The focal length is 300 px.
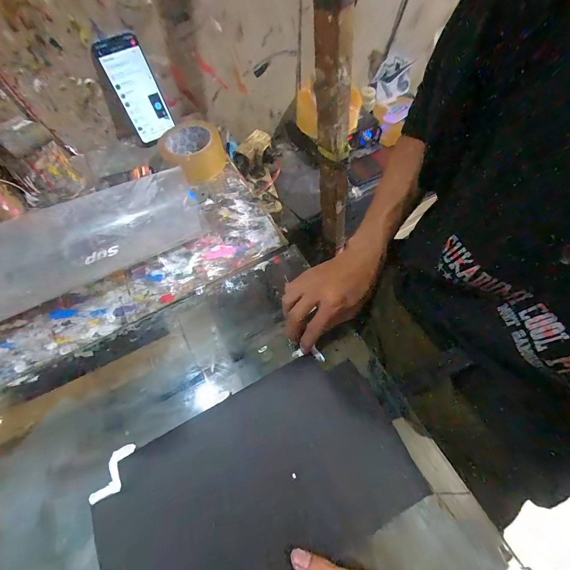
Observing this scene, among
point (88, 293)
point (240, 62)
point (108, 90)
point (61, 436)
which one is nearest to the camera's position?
point (61, 436)

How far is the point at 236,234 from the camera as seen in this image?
0.466 meters

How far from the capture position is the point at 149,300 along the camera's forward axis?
0.428 meters

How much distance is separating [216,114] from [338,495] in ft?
2.397

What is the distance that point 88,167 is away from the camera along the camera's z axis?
1.806 ft

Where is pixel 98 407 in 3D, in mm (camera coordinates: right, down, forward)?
(-231, 152, 367)

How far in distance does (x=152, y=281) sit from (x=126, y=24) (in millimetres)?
425

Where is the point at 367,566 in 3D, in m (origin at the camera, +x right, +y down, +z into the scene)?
(0.079, 0.268, 0.282)

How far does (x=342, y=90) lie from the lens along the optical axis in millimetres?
440

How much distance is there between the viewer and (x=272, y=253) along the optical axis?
45.6 cm

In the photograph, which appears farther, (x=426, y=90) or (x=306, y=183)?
(x=306, y=183)

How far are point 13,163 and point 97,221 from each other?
0.190 metres

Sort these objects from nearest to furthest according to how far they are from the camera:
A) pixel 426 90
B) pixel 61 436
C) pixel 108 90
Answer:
pixel 426 90 < pixel 61 436 < pixel 108 90

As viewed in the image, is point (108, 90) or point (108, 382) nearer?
point (108, 382)

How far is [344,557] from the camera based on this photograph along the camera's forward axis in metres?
0.287

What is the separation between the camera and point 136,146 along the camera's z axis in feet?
1.926

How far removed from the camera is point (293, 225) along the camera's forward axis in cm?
64.5

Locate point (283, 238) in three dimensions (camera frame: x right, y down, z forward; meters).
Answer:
(-0.003, -0.073, 0.463)

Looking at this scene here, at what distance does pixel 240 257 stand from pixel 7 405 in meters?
0.346

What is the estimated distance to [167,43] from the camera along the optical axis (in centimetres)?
51.8

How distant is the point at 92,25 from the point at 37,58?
0.337 feet

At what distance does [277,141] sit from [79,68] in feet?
1.331

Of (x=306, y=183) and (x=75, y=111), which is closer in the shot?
(x=75, y=111)
